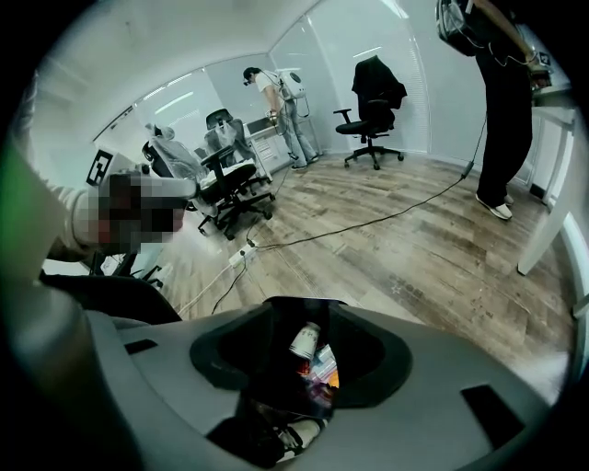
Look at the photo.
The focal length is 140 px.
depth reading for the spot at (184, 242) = 159 cm.
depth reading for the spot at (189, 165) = 82 cm.
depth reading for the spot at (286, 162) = 256 cm.
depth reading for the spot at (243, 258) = 88 cm.
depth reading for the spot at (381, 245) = 61 cm.
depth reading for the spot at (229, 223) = 116 cm.
